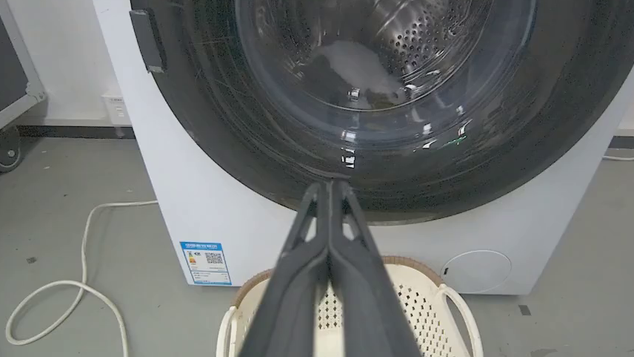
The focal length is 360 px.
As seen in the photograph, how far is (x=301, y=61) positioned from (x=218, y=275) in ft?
1.321

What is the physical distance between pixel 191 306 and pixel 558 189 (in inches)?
24.79

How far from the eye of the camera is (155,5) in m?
0.353

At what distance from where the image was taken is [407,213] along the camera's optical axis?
46.5 centimetres

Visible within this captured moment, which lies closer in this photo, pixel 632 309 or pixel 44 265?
pixel 632 309

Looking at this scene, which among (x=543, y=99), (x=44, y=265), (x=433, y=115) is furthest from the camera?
(x=44, y=265)

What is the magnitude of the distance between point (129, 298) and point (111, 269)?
97mm

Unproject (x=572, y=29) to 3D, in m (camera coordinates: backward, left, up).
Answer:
(-0.317, -0.239, 0.140)

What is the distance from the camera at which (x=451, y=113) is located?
431 mm

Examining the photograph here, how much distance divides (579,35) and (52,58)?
1.251 metres

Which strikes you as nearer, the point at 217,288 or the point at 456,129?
the point at 456,129

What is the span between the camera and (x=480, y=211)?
1.681 feet

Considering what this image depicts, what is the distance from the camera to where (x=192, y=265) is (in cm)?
63.0

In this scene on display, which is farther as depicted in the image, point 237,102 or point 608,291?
point 608,291

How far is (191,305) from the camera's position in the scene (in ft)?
2.193

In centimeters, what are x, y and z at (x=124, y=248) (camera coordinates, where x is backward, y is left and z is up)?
(-79.1, 41.2, -15.0)

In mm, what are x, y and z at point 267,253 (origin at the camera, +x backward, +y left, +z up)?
(-598, 81, -123)

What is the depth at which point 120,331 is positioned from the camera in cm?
63.4

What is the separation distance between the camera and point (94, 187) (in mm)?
973

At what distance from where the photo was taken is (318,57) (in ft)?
1.447

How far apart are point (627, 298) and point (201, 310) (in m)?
0.792

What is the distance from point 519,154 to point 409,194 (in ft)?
0.438

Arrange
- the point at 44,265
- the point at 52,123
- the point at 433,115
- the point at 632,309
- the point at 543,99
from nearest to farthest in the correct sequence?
1. the point at 543,99
2. the point at 433,115
3. the point at 632,309
4. the point at 44,265
5. the point at 52,123
